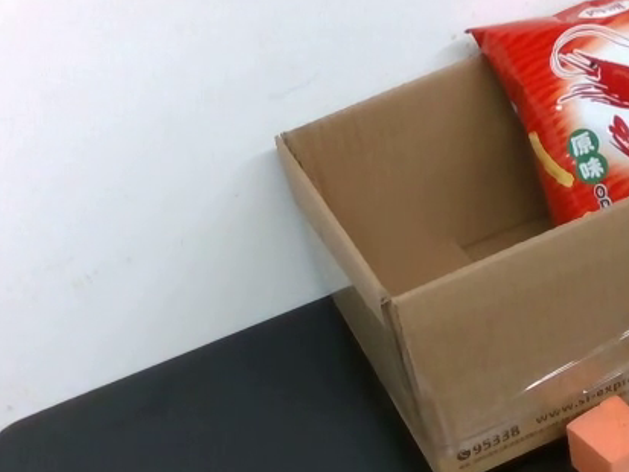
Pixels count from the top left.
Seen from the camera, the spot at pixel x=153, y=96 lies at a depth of 61 centimeters.
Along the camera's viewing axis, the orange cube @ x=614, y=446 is 49 centimeters out.
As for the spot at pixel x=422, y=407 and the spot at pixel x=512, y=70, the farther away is the spot at pixel x=512, y=70.
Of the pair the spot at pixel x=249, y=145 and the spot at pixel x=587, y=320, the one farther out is the spot at pixel x=249, y=145.
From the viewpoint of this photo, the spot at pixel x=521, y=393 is 50 centimeters away.
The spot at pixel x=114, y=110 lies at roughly 60 centimeters from the camera.
